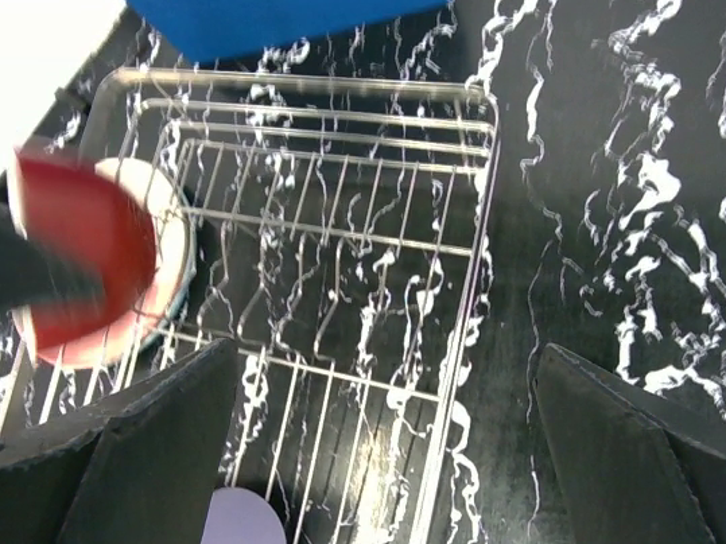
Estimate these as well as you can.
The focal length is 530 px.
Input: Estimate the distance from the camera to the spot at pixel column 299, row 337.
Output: 44.0 cm
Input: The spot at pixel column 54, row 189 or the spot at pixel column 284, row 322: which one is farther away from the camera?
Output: The spot at pixel column 284, row 322
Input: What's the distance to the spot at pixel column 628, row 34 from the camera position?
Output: 40.3 cm
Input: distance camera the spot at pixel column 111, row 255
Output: 26.2 cm
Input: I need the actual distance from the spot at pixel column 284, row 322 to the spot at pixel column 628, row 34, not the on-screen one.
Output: 35.8 cm
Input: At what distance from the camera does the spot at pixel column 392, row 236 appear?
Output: 43.3 cm
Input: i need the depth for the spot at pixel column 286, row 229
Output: 47.3 cm
